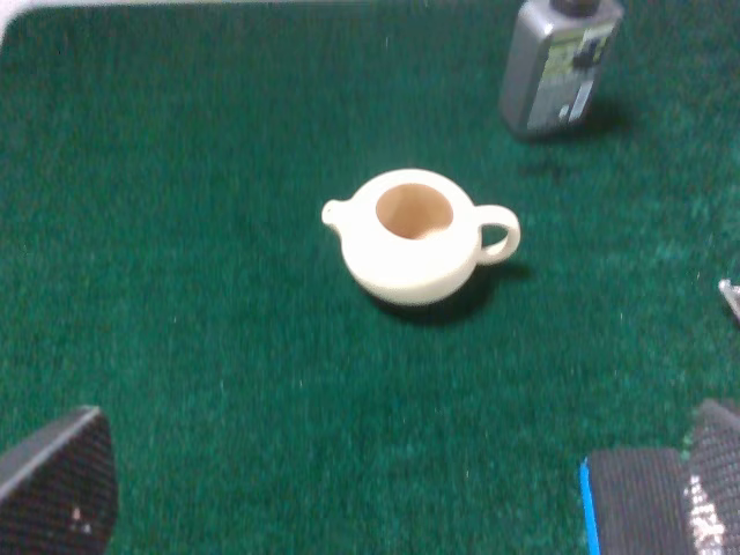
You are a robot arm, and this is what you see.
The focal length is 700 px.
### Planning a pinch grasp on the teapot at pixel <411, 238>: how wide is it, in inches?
3.3 inches

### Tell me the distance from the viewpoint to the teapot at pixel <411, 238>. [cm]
44.2 centimetres

